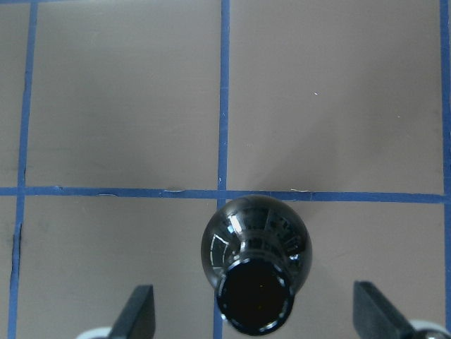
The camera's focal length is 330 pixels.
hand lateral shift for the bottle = 0.3 cm right.
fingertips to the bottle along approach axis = 1.0 cm.
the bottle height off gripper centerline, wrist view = 1.6 cm up.
